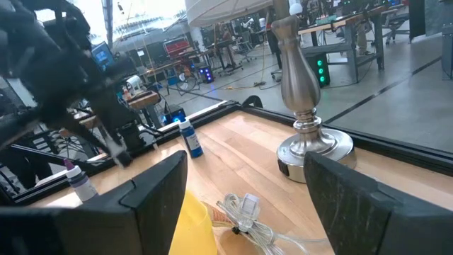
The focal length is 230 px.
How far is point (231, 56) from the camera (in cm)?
457.7
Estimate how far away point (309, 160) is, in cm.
10.1
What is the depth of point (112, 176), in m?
0.635
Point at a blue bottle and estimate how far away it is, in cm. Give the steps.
Location: (186, 127)
Edges: (183, 121), (197, 156)
Size in the image = √((197 - 183)² + (156 - 121)²) = 38 px
Physical size ≈ 9.5 cm
Depth = focal length · physical size / size in the image = 230 · 9.5 / 38 = 57.5 cm
